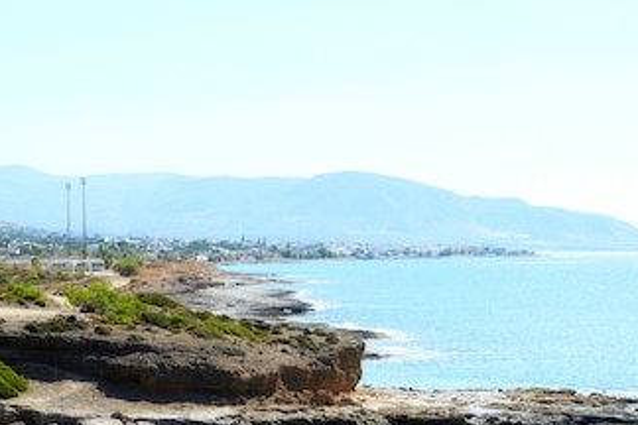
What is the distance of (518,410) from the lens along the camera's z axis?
2429 inches

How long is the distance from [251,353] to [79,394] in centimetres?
926

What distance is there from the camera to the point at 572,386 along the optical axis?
76.2m

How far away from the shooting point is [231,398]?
187 ft

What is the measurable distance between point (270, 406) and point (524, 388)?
68.1 feet

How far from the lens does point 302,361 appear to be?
6032cm

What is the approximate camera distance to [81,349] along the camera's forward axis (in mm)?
57051

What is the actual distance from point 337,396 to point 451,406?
6.13m

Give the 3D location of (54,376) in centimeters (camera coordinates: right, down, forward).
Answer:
(-1235, 770, 5611)

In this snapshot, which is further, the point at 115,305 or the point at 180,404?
the point at 115,305

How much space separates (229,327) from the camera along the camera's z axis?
66630mm

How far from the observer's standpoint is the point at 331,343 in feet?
216

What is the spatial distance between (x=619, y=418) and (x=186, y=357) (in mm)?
22460

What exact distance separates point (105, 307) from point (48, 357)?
15.5m

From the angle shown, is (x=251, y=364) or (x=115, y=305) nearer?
(x=251, y=364)

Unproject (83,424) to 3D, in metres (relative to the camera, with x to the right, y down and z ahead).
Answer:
(-9.85, 8.89, 50.21)

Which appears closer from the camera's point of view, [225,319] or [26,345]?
[26,345]

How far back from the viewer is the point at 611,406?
210 feet

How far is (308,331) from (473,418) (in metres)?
20.9

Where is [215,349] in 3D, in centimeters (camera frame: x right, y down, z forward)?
(-511, 680, 5911)

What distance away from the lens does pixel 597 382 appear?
78536mm
